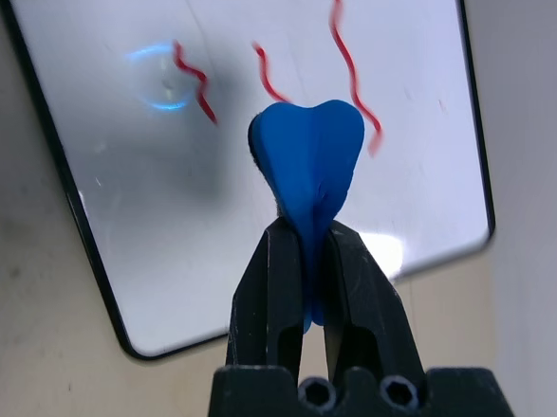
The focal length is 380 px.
Input: Tell me if the point at (268, 321) is nearer to the camera than 4 cm. Return JSON.
Output: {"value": false}
Input: Tell me if the point at (53, 281) is nearer to the camera than 6 cm. Return JSON.
Output: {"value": false}
Input: Tell me if the point at (343, 171) is nearer to the camera than 7 cm. Return JSON.
Output: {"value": false}
Input: Tell me if the point at (245, 58) is nearer to the camera than 40 cm. Return JSON.
Output: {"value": true}
Input: Tell me if the point at (290, 328) is nearer to the camera than 10 cm. Return JSON.
Output: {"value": true}
Input: Tell me if the point at (146, 274) is nearer to the camera than 30 cm. Return JSON.
Output: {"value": true}
Input: In three-dimensional space, how far apart are the point at (245, 58) and the point at (53, 281) (cm)? Return JSON.
Output: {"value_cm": 13.1}
Input: What depth would a depth sensor at the camera report for the point at (340, 33) (cm)? Return JSON.
Output: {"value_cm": 18.4}
